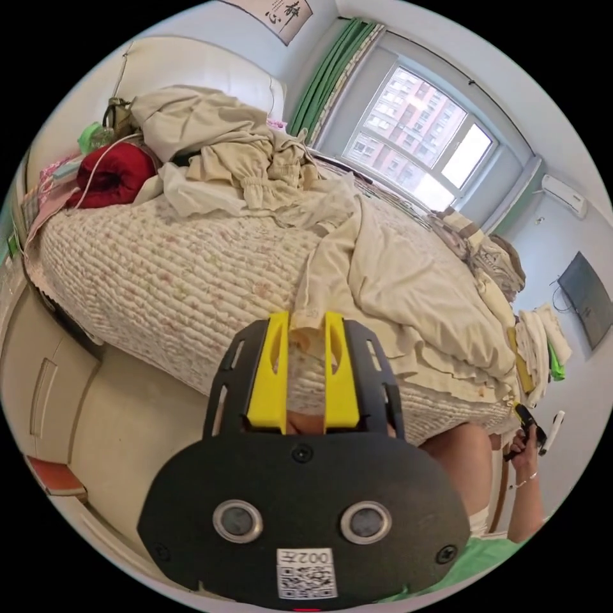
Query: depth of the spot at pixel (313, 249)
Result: 228 mm
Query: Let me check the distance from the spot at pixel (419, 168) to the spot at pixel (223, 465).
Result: 3178 mm
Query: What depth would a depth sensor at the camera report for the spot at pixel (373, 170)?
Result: 1979 mm
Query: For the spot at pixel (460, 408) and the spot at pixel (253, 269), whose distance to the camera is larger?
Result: The spot at pixel (460, 408)
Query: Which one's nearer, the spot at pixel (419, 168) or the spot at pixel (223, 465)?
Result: The spot at pixel (223, 465)
